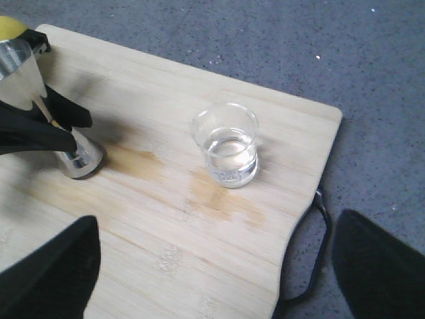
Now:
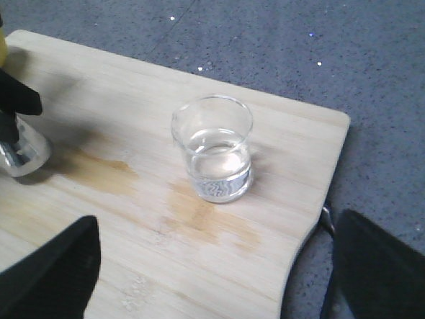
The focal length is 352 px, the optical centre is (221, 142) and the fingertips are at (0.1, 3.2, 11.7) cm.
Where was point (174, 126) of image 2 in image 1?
[193, 129]
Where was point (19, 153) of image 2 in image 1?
[77, 159]
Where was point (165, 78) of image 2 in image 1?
[180, 74]
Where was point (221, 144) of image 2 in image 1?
[233, 139]
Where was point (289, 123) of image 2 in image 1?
[290, 118]
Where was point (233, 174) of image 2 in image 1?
[243, 166]
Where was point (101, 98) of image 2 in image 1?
[125, 93]
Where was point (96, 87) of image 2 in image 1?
[120, 83]
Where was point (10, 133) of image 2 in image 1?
[70, 145]
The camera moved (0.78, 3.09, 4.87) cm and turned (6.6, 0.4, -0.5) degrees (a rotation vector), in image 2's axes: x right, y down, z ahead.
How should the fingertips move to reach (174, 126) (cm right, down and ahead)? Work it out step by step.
Same point in image 1: (193, 129)
Lens distortion: small
Without the rotation = (193, 129) rotated by (-6.6, -0.4, 0.5) degrees = (190, 169)
Shift in y = 169 - 126 = 43 px
Pixels from centre = 169 - 142 = 27 px
Depth = (focal length * move down - pixels from centre * move ahead) / shift = (352 * 3.09 - 27 * 4.87) / 43 = (1087.68 - 131.49) / 43 = 956.19 / 43 = 22.2 cm
Right of the camera = (x - centre x) * depth / focal length = (174 - 221) * 22.2 / 352 = -3.0 cm
Down from the camera = (y - centre y) * depth / focal length = (126 - 142) * 22.2 / 352 = -1.0 cm
Offset = (right, down, depth) - fingertips = (-3.0, -1.0, 22.2) - (0.1, 3.2, 11.7) = (-3.1, -4.2, 10.5) cm
Between the fingers? no
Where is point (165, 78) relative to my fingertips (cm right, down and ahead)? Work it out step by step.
Same point in image 1: (180, 74)
Lens distortion: small
Without the rotation = (180, 74) rotated by (-6.6, -0.4, 0.5) degrees = (179, 115)
Shift in y = 115 - 78 = 37 px
Pixels from centre = 115 - 142 = -27 px
Depth = (focal length * move down - pixels from centre * move ahead) / shift = (352 * 3.09 - (-27) * 4.87) / 37 = (1087.68 - (-131.49)) / 37 = 1219.17 / 37 = 33.0 cm
Right of the camera = (x - centre x) * depth / focal length = (165 - 221) * 33.0 / 352 = -5.2 cm
Down from the camera = (y - centre y) * depth / focal length = (78 - 142) * 33.0 / 352 = -6.0 cm
Offset = (right, down, depth) - fingertips = (-5.2, -6.0, 33.0) - (0.1, 3.2, 11.7) = (-5.3, -9.2, 21.3) cm
Between the fingers? no
